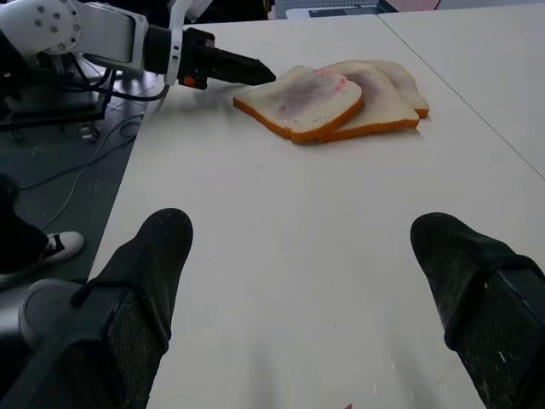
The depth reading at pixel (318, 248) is ten inches.
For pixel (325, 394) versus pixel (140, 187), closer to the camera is pixel (325, 394).
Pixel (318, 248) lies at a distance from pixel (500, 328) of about seven inches.
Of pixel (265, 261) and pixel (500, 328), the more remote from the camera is pixel (265, 261).
